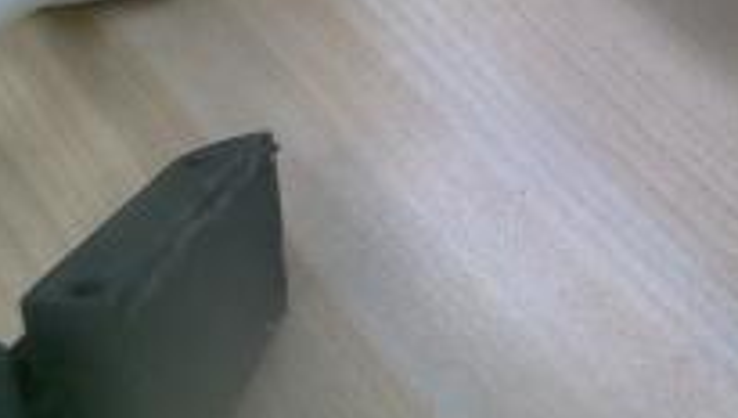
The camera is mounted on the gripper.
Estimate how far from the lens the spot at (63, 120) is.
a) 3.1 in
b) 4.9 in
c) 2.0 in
b)
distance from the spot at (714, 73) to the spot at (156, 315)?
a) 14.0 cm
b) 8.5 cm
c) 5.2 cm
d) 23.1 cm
b)
